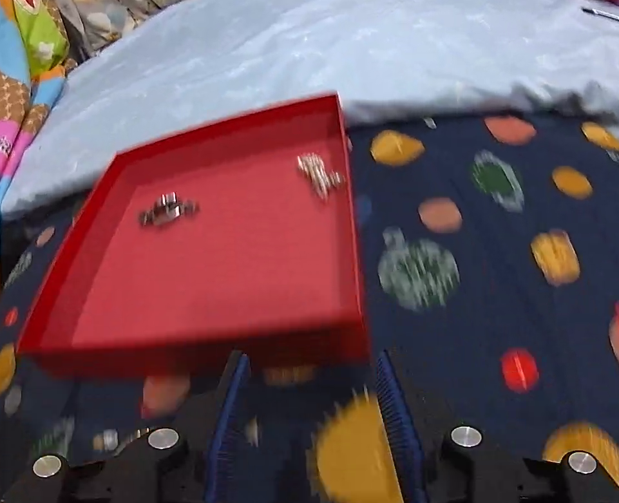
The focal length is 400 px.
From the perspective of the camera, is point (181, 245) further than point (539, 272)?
Yes

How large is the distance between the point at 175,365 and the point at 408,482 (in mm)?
177

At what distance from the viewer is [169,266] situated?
0.311 metres

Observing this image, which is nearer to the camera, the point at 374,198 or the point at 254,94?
the point at 374,198

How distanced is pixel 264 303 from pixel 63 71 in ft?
2.873

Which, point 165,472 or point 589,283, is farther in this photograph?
point 589,283

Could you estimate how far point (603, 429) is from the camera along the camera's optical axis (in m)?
0.149

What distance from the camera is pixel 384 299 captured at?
24.0 centimetres

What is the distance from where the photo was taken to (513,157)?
0.301 m

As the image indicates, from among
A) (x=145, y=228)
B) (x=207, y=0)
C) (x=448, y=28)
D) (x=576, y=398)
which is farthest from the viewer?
(x=207, y=0)

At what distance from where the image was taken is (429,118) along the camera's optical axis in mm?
358

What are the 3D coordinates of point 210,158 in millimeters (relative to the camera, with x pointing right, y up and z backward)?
(-99, 94, -388)

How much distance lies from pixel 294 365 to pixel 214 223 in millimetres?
163

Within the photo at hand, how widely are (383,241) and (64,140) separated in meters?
0.492

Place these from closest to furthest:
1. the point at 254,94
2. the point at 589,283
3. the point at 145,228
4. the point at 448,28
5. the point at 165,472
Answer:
the point at 165,472 < the point at 589,283 < the point at 145,228 < the point at 254,94 < the point at 448,28

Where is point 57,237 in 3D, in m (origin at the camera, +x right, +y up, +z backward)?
(-0.299, 0.018, -0.406)

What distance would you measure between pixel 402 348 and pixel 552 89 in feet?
1.007

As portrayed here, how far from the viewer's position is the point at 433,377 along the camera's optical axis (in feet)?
0.650

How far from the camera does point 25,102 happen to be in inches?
22.68

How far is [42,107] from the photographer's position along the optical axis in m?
0.613

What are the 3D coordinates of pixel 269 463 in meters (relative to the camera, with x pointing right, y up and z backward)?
(-0.021, -0.111, -0.187)

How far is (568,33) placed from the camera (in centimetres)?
41.6

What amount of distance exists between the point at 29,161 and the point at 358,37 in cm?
51.6
